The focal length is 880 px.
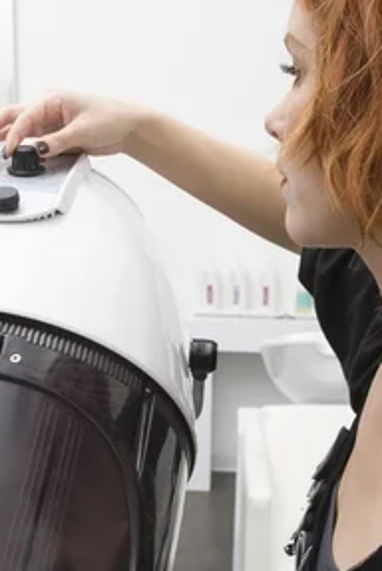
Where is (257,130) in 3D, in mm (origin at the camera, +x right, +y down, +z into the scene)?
(280, -656, 3800)

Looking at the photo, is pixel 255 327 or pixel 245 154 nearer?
pixel 245 154

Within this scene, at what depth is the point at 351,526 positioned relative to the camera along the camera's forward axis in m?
0.81

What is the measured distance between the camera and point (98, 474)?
1.93 feet

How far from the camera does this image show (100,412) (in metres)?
0.61

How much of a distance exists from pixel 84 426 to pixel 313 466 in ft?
5.58

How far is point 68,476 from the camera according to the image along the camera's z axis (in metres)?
0.57

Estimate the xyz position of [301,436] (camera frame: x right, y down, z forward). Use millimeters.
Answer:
(297, 409, 2363)

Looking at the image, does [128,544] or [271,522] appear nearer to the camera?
[128,544]

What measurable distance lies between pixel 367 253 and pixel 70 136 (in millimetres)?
346

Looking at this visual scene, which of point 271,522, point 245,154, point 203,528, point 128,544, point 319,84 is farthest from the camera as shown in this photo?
point 203,528

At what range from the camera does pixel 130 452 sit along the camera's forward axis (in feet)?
2.03

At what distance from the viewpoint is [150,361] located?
0.68 m

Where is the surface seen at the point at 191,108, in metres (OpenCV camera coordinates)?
(0.00, -0.75, 3.79)

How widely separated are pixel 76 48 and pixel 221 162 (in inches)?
110

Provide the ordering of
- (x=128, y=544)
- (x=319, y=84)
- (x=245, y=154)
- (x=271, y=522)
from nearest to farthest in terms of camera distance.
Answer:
(x=128, y=544) → (x=319, y=84) → (x=245, y=154) → (x=271, y=522)

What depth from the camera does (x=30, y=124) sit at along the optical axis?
0.96 meters

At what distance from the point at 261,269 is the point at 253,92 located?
75cm

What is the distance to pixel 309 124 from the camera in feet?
2.32

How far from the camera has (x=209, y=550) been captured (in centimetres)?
312

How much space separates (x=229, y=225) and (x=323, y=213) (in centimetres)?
310

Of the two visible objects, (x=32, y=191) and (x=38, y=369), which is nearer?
(x=38, y=369)

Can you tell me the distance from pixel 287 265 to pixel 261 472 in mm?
1878
